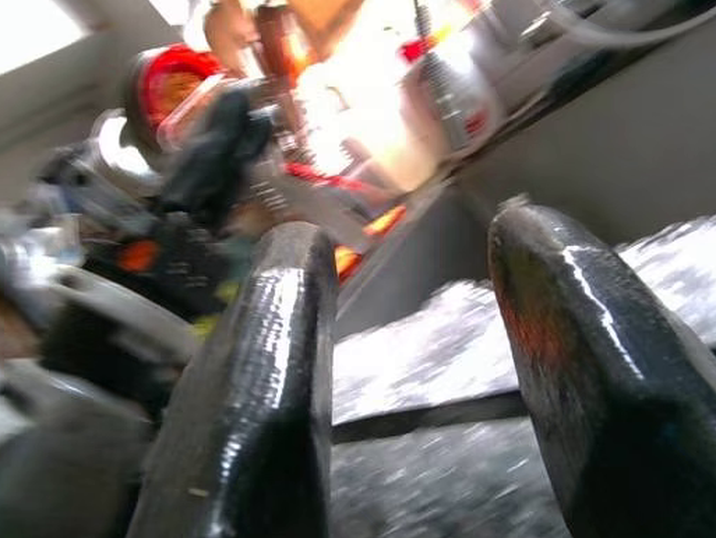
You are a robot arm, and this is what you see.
(1) Seen from the camera, which is farther off, the spot at pixel x=63, y=284 or the spot at pixel x=598, y=333?
Solution: The spot at pixel x=63, y=284
(2) Seen from the camera, which is farther off, the spot at pixel x=662, y=274 or the spot at pixel x=609, y=95?
Solution: The spot at pixel x=609, y=95
(3) Seen from the camera, which is farther off, the spot at pixel x=486, y=39 or the spot at pixel x=614, y=295?
Solution: The spot at pixel x=486, y=39
(4) I want to know how far the spot at pixel x=247, y=324 is from the camera. Spell it out.
Solution: Seven centimetres
